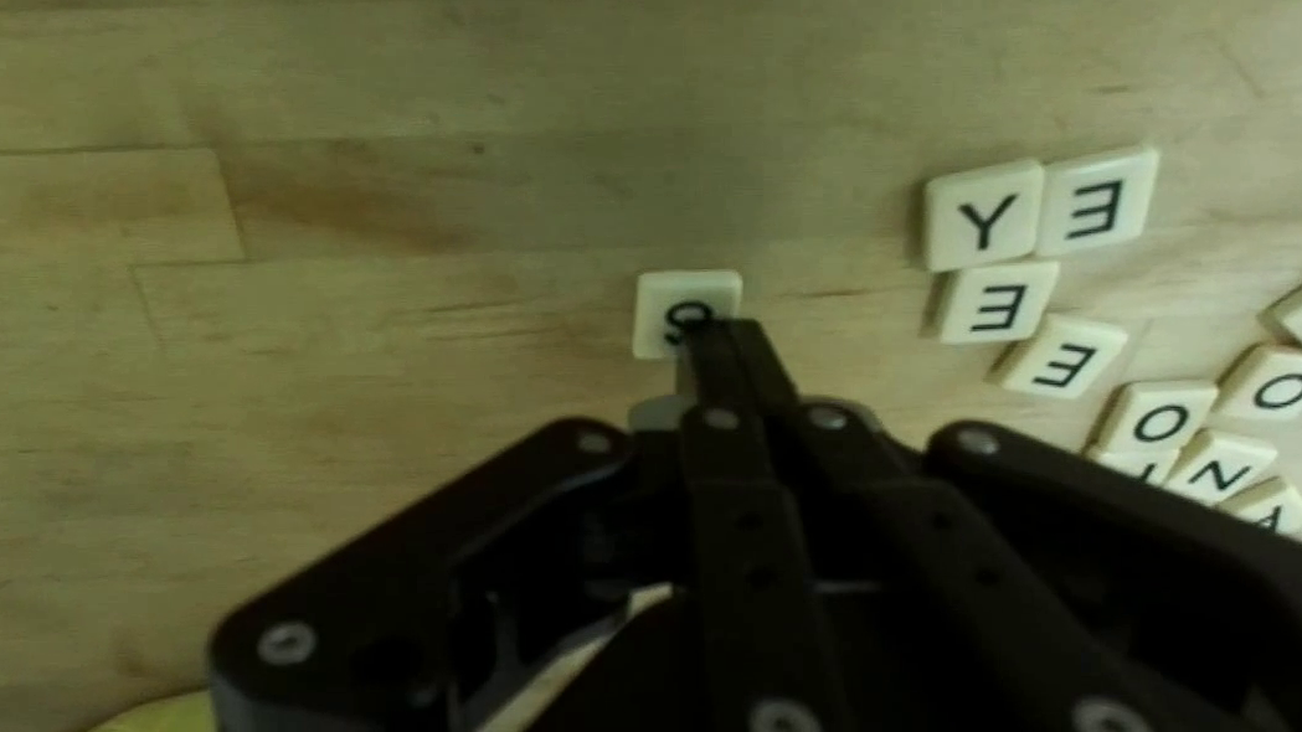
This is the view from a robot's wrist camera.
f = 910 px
the tile at 994,295 measured width = 20 mm.
the tile at 994,295 distance to camera = 167 mm.
